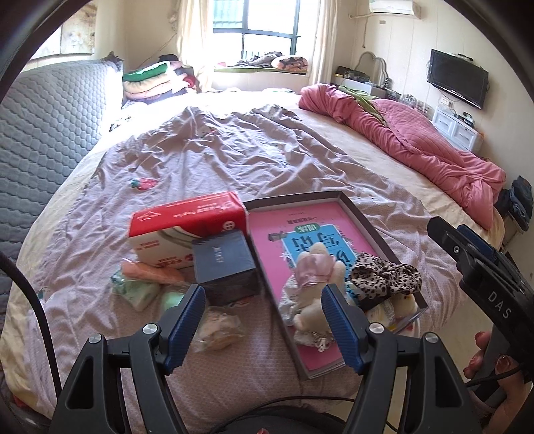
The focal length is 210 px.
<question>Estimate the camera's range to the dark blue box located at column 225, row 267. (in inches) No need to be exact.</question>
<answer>Its depth is about 10 inches.</answer>
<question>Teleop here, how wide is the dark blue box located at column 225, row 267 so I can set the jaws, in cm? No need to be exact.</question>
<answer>I'd estimate 8 centimeters.</answer>
